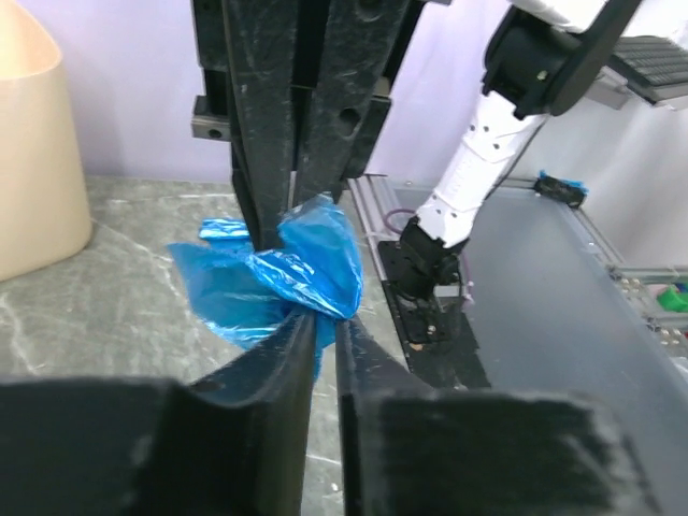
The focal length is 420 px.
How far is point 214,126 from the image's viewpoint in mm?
180

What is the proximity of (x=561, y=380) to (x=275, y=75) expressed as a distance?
2.196 feet

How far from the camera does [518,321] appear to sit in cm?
69.7

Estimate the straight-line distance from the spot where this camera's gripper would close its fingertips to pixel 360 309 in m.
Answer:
0.493

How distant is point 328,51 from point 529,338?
0.664m

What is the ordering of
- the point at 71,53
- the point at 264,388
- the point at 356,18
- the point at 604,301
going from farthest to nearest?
the point at 604,301 > the point at 71,53 > the point at 356,18 > the point at 264,388

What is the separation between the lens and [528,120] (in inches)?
16.85

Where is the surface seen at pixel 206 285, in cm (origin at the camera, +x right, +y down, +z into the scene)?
(-4.9, 0.9, 15.3)

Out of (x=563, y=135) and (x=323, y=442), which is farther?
(x=563, y=135)

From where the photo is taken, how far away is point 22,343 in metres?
0.482

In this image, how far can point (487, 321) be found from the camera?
2.230 feet

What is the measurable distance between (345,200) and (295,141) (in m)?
0.671

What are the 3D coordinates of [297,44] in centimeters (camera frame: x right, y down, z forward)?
(-1.3, -6.3, 12.3)

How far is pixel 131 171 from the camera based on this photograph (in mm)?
736

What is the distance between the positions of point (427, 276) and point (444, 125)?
36.1 centimetres

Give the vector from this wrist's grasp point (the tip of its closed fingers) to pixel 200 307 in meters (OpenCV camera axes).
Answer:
(-0.047, 0.000, 0.007)

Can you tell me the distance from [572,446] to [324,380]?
535 millimetres

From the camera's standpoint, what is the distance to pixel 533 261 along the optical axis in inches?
32.14

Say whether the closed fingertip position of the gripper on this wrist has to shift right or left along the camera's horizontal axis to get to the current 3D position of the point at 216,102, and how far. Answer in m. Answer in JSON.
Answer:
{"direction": "left", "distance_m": 0.047}

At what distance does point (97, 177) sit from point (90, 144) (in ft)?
0.183

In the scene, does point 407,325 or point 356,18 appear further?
point 407,325

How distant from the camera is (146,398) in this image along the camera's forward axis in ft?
0.121

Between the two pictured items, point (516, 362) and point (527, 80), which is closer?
point (527, 80)

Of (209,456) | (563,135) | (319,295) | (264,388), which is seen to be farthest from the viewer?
(563,135)

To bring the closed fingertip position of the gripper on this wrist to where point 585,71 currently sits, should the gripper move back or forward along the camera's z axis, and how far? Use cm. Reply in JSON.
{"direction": "forward", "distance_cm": 23.6}

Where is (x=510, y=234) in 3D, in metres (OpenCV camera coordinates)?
(0.341, -0.052, 0.854)

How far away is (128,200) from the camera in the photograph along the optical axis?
0.668m
